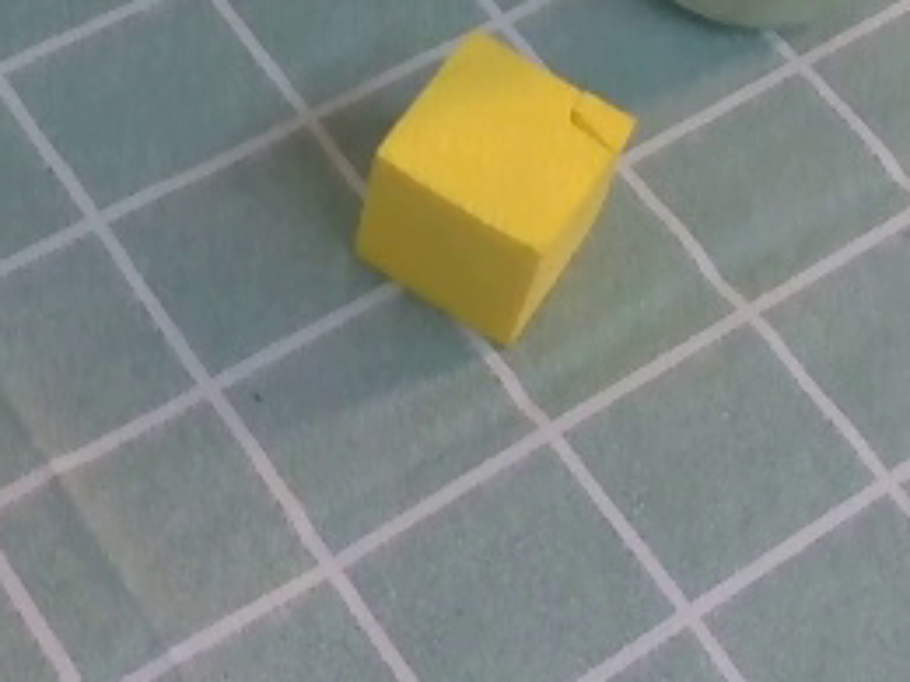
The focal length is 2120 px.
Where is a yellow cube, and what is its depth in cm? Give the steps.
Location: (488, 187)
Opposite edges: (420, 292), (553, 78)
Size in the image = √((553 - 420)² + (292 - 78)²) = 252 px
True size ≈ 4.6 cm
Depth = focal length × true size / size in the image = 2120 × 4.6 / 252 = 38.7 cm
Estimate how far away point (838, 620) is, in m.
0.371
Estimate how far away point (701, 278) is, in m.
0.406
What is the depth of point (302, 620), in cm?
35.9
